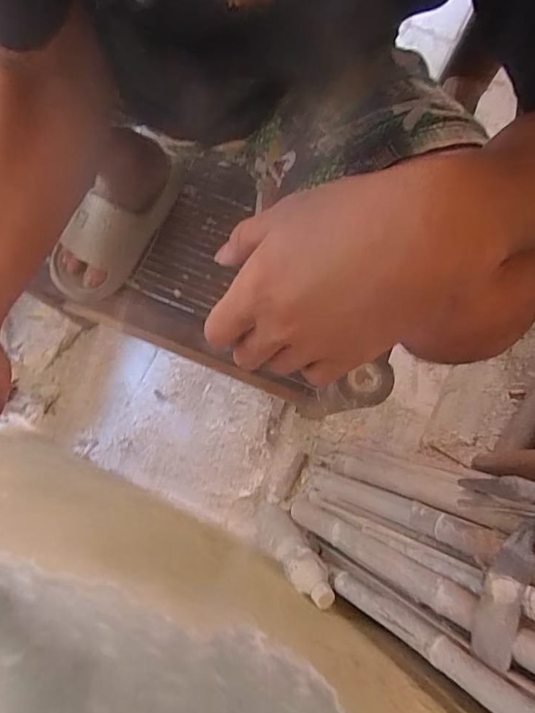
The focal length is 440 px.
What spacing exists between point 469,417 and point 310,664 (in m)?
0.644

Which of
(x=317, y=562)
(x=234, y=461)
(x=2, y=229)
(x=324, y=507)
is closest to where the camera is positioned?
(x=2, y=229)

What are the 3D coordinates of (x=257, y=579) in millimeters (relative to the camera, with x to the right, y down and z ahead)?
(-16, 347, 679)

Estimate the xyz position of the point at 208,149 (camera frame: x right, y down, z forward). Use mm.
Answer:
(-62, -216, 454)

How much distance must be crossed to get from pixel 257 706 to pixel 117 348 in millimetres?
740

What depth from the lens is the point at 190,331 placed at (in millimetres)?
621

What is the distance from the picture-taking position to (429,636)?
0.552m

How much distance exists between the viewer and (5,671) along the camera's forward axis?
270 millimetres

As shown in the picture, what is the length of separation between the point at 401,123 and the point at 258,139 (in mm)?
149

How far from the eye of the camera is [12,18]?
0.287 metres

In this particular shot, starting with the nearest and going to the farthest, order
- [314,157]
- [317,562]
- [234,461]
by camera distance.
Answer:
[314,157], [317,562], [234,461]

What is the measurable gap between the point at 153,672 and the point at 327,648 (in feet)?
0.960

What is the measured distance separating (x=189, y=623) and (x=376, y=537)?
1.267 feet

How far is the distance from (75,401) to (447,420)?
0.789 metres

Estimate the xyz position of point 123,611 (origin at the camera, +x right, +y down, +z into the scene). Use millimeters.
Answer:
(-130, 231, 395)

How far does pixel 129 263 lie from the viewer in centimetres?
61.5

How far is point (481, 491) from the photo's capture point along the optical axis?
2.100ft

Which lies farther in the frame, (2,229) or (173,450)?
(173,450)

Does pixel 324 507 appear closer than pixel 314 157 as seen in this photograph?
No

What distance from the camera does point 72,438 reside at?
2.948 feet

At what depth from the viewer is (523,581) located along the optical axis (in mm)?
510

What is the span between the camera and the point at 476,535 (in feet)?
1.909

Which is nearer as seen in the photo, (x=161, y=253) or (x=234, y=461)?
(x=161, y=253)
